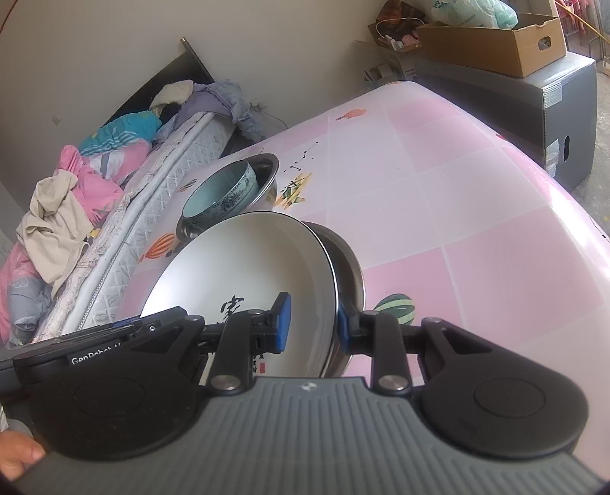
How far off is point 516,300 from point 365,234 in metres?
0.148

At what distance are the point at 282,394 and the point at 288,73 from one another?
1916 millimetres

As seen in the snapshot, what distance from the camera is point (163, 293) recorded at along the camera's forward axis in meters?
0.204

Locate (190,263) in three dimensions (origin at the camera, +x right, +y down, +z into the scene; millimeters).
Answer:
(-93, 24, 211)

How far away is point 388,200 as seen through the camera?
27.7cm

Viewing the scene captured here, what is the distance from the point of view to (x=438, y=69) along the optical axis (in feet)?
2.386

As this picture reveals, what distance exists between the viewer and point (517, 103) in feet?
1.630

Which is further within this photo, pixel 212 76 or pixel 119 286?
pixel 212 76

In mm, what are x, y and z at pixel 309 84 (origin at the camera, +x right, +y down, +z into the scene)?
(6, -970, 1685)

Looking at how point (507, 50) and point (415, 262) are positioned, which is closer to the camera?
point (415, 262)

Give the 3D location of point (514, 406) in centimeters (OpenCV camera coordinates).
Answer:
(4.3, 3.7, 3.9)

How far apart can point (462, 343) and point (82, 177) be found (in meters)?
1.258

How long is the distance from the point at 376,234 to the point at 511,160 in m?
0.163

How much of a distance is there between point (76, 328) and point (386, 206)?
0.722 m

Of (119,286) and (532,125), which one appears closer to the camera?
(532,125)

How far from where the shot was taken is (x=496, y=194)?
8.33 inches

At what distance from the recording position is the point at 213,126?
57.44 inches

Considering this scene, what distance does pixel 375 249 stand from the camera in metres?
0.243

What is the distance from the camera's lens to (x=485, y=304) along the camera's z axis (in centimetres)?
16.0

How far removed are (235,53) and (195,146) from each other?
0.807 meters

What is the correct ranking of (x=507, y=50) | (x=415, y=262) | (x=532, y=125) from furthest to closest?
(x=532, y=125) → (x=507, y=50) → (x=415, y=262)

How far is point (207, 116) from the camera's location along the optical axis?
1.357m

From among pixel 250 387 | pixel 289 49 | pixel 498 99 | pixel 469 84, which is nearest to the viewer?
pixel 250 387
